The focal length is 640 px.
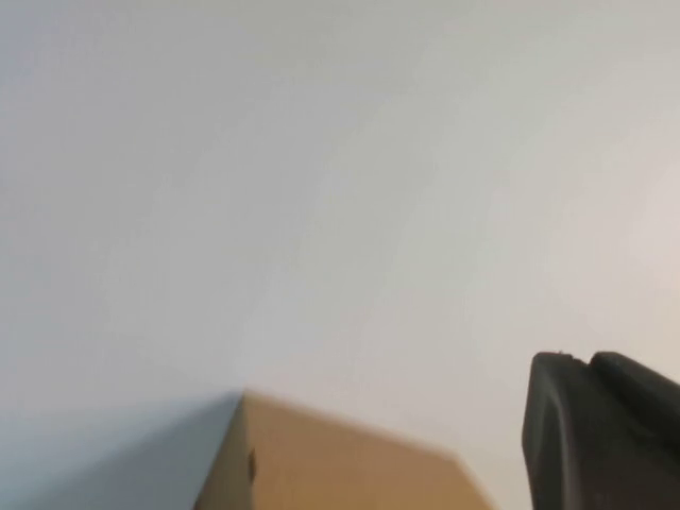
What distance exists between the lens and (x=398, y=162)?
1.394 ft

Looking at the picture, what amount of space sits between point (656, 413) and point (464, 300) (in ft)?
1.179

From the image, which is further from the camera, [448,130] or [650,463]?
[448,130]

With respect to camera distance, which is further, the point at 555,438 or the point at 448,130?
the point at 448,130

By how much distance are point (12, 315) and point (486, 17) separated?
0.346 meters

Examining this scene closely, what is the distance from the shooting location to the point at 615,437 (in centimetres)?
8.7

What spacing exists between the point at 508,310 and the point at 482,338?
1.07 inches

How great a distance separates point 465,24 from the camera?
1.397 ft

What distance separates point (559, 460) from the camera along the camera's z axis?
0.098 metres

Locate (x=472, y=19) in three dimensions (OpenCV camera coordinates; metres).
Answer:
(0.085, -0.159, 0.427)

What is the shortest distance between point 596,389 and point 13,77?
35.6 centimetres

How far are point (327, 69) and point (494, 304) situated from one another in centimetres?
19.7

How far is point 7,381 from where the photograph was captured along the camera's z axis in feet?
1.221

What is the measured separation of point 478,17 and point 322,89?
0.385 ft

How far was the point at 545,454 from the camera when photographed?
105 mm

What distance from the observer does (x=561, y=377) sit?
0.342 feet

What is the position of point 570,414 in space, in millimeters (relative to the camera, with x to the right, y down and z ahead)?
(33, 22, 93)

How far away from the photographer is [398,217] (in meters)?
0.429

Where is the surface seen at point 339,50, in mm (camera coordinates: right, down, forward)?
(-2, -132, 404)

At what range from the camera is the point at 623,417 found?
9.2cm
